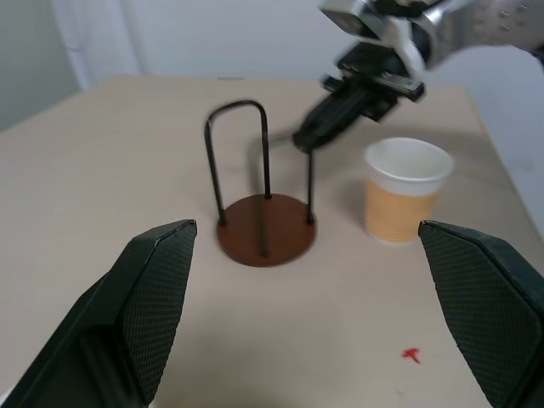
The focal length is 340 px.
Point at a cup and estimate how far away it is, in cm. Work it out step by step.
Location: (405, 201)
Edge pixels: (367, 190), (439, 190)
Apparent span = 439 − 367 = 72 px
Actual span ≈ 6.0 cm
Depth = focal length × actual span / apparent span = 340 × 6.0 / 72 = 28.3 cm
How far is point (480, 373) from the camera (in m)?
0.073
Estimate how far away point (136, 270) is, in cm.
6.7
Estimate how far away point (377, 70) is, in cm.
26.6
